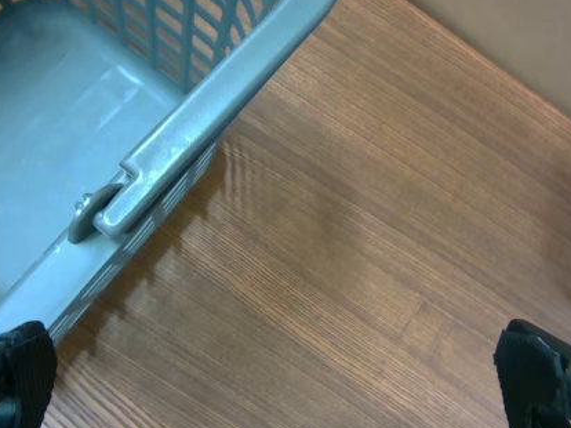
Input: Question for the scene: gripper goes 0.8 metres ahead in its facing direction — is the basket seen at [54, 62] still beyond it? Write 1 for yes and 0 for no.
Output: 0
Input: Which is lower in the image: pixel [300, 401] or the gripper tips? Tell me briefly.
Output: Pixel [300, 401] is lower in the image.
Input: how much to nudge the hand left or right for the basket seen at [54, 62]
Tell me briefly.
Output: Roughly 0.204 metres left for the basket seen at [54, 62].
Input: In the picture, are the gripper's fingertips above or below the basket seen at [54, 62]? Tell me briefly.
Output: The gripper's fingertips appear below the basket seen at [54, 62] in the picture.
